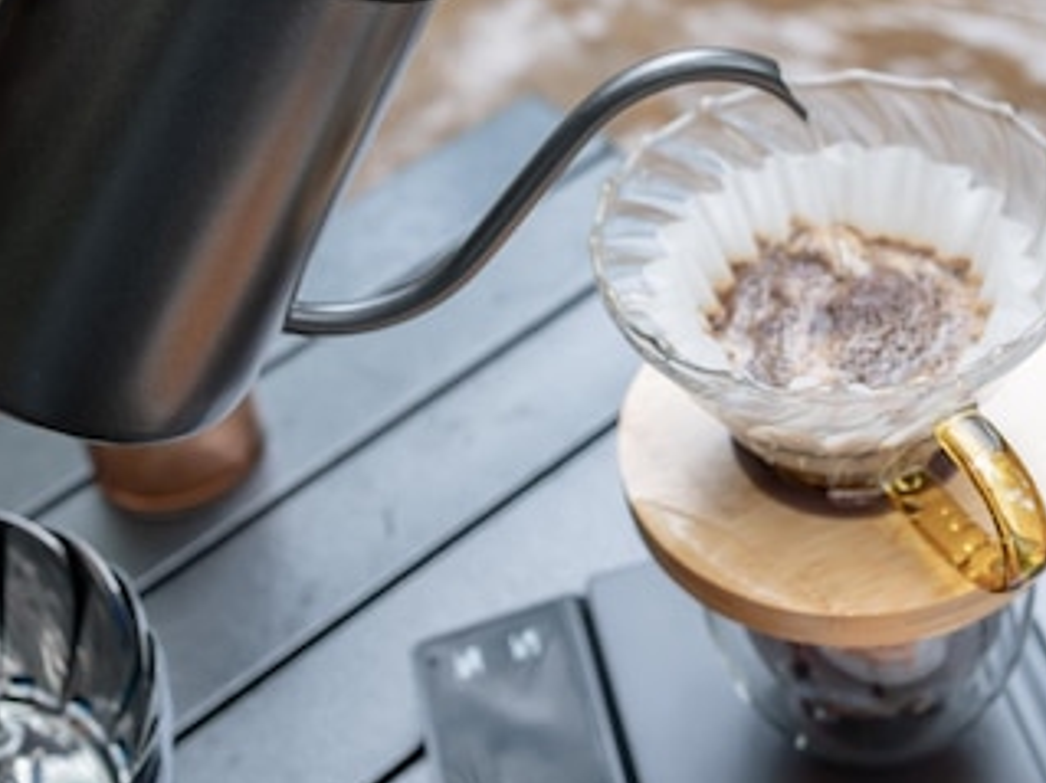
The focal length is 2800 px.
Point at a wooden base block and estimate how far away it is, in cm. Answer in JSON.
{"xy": [821, 542], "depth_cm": 65.2}
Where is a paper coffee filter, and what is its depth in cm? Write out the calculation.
Position in the image: (844, 201)
Edges: (647, 263), (1018, 224)
Size in the image = √((1018 − 647)² + (263 − 224)²) = 373 px
True size ≈ 9.2 cm
Depth = focal length × true size / size in the image = 2800 × 9.2 / 373 = 69.1 cm
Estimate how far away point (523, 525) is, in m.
0.775
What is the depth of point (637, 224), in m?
0.690
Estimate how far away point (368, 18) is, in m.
0.597
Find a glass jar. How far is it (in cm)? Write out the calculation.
Position in the image: (877, 686)
Edges: (739, 692), (1011, 673)
Size in the image = √((1011 − 739)² + (692 − 673)²) = 273 px
True size ≈ 6.7 cm
Depth = focal length × true size / size in the image = 2800 × 6.7 / 273 = 68.7 cm
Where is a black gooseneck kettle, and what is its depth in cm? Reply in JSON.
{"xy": [188, 76], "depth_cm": 59.6}
